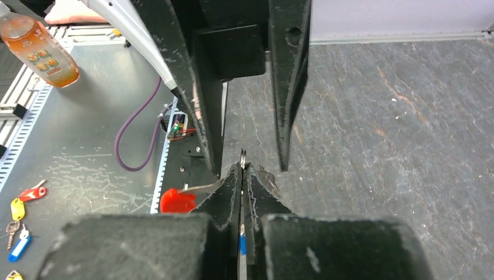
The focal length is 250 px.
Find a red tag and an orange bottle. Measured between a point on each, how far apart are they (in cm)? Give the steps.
Red tag: at (33, 193), depth: about 51.2 cm
Orange bottle: at (31, 43), depth: about 53.4 cm
Offset across the image: about 31.8 cm
Depth offset = 53.4 - 51.2 = 2.2 cm
Distance = sqrt(offset across the image^2 + depth offset^2) = sqrt(31.8^2 + 2.2^2) = 31.9 cm
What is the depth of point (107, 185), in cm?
51.6
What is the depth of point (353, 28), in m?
0.701
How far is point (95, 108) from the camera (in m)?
0.612
